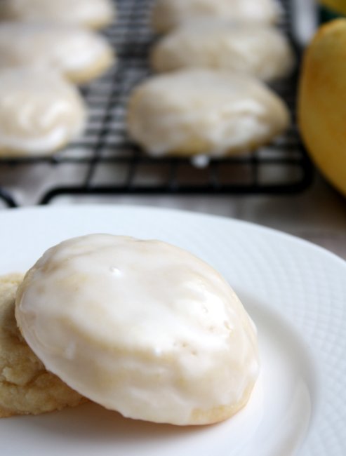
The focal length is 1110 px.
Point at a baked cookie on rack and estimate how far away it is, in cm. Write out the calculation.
Position in the image: (204, 113)
Endpoints: (128, 114), (288, 113)
Size in the image = √((288 − 128)² + (114 − 113)²) = 160 px
True size ≈ 6.5 cm
Distance from the camera = focal length × true size ÷ size in the image = 1110 × 6.5 ÷ 160 = 45.1 cm
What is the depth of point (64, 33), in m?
0.544
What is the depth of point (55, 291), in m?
0.274
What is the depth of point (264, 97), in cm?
46.1
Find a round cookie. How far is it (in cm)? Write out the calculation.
Position in the image: (140, 329)
Endpoints: (26, 276), (253, 381)
Size in the image = √((253 − 26)² + (381 − 276)²) = 250 px
True size ≈ 6.2 cm
Distance from the camera = focal length × true size ÷ size in the image = 1110 × 6.2 ÷ 250 = 27.5 cm
